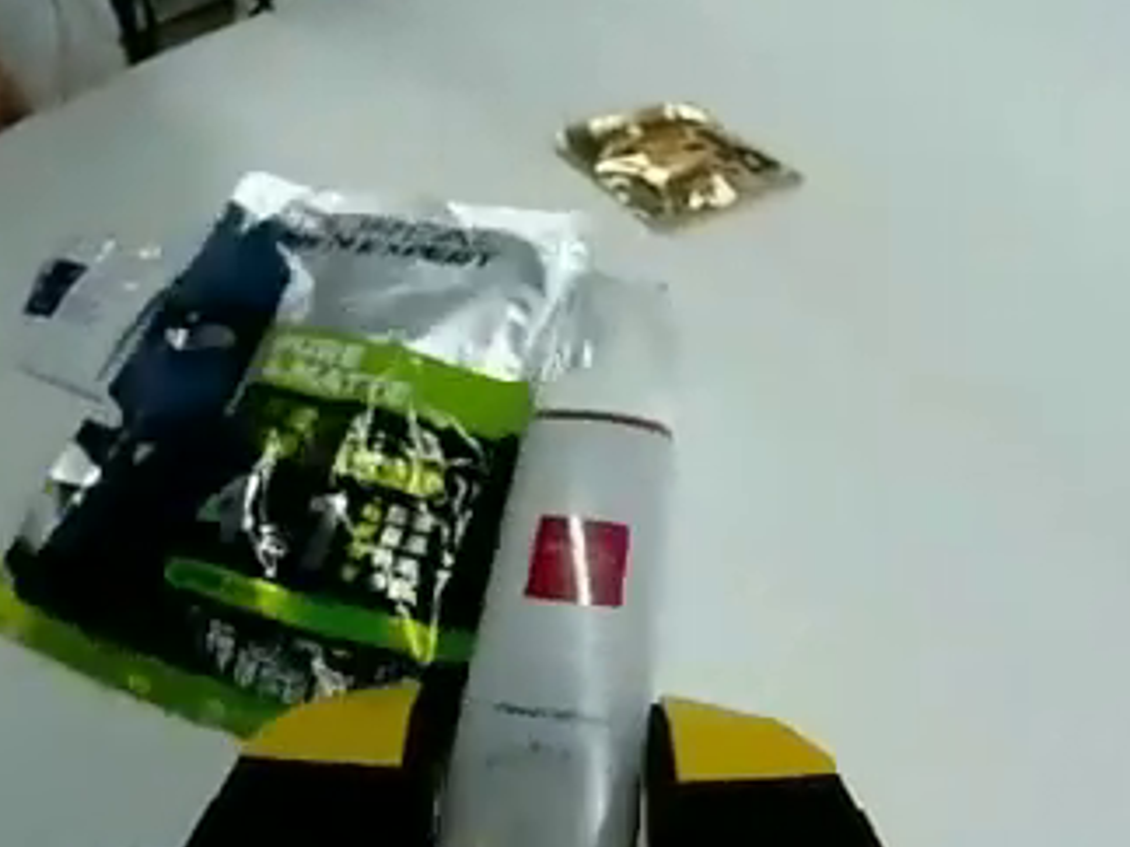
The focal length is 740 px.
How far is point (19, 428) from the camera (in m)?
0.167
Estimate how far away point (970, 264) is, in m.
0.209
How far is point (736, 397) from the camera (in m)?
0.173
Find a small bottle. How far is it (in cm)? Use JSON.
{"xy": [544, 778], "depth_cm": 8.8}
